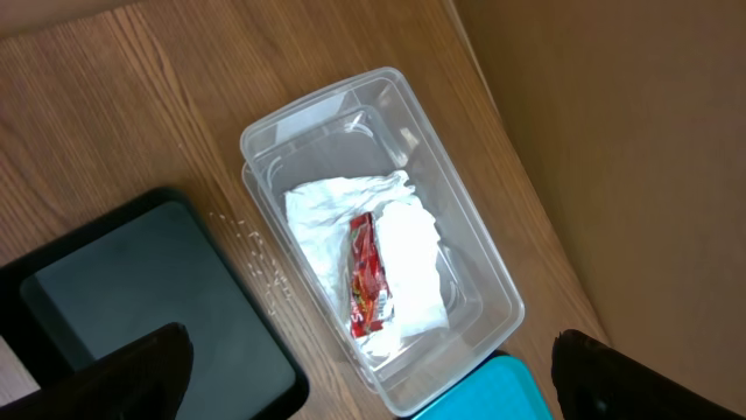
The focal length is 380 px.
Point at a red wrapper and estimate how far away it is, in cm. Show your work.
Location: (371, 310)
Edge pixels: (368, 212), (372, 331)
Size in pixels = √((372 - 368)² + (331 - 212)²) = 119 px
Actual size ≈ 13.0 cm
Distance = focal length × actual size / size in pixels = 380 × 13.0 / 119 = 41.5 cm
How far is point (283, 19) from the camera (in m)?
0.467
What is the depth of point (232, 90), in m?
0.440
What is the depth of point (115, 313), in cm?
38.0
